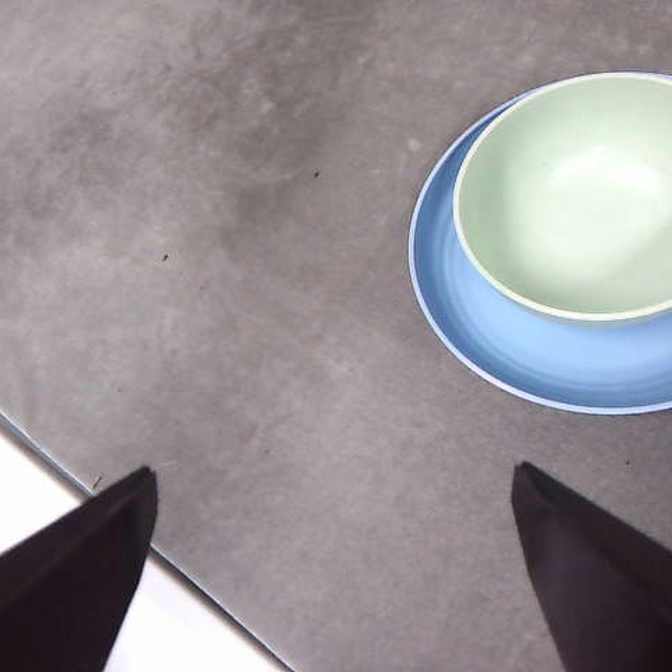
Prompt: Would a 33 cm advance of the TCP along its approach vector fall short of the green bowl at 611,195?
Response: no

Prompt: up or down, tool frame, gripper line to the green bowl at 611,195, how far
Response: 1.6 cm up

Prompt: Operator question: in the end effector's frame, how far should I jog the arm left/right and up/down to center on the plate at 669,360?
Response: 16.7 cm to the right and 5.5 cm down

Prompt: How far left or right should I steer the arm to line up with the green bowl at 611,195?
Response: 15.5 cm to the right

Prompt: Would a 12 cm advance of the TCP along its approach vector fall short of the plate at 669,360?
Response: yes

